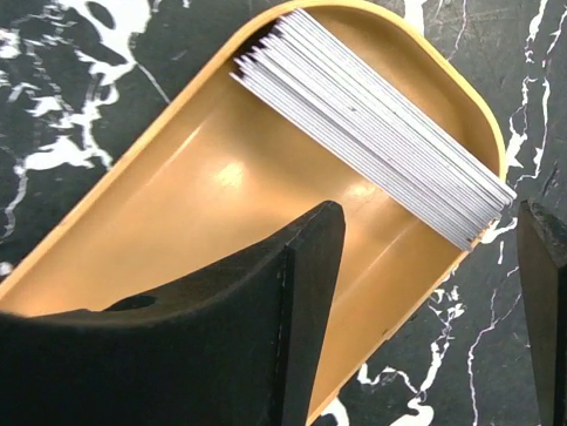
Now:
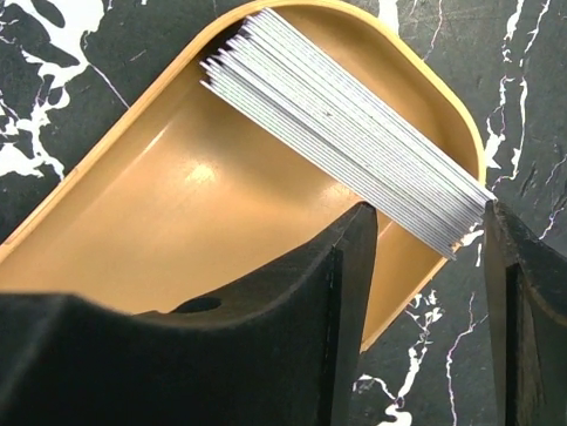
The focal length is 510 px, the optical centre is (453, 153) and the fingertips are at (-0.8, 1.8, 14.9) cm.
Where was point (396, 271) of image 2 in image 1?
[417, 266]
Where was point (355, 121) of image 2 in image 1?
[379, 117]
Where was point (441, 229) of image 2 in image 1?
[463, 226]
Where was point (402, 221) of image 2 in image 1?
[425, 217]
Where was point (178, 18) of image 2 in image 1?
[216, 20]
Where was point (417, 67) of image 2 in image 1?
[442, 66]
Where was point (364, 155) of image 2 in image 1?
[388, 150]
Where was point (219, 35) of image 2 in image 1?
[254, 35]
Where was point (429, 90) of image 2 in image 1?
[453, 90]
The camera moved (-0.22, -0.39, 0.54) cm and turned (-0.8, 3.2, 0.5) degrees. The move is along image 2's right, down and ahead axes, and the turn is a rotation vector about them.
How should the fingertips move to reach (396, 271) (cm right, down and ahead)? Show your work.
Same point in image 1: (417, 266)
Lens distortion: small, but the point shifts too little to triangulate reliably
Estimated depth ≈ 18.0 cm
Right of the camera = (x - centre x) * depth / focal length = (396 - 453) * 18.0 / 510 = -2.0 cm
Down from the camera = (y - centre y) * depth / focal length = (271 - 153) * 18.0 / 510 = 4.2 cm
From the fingertips = (right, down, depth) - fingertips = (-2.0, 4.2, 18.0) - (-0.8, 1.8, 14.9) = (-1.2, 2.4, 3.1) cm
Is that point where the fingertips would close? no
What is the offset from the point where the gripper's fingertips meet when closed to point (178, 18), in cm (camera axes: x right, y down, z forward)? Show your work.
Same point in image 1: (216, 20)
Lens distortion: small
Without the rotation = (216, 20) rotated by (0.8, -3.2, -0.5) degrees = (178, 11)
Shift in y = 11 - 18 = -7 px, too small to triangulate
Estimated depth ≈ 16.4 cm
Right of the camera = (x - centre x) * depth / focal length = (178 - 453) * 16.4 / 510 = -8.8 cm
Down from the camera = (y - centre y) * depth / focal length = (18 - 153) * 16.4 / 510 = -4.3 cm
From the fingertips = (right, down, depth) - fingertips = (-8.8, -4.3, 16.4) - (-0.8, 1.8, 14.9) = (-8.0, -6.1, 1.5) cm
Is that point where the fingertips would close? no
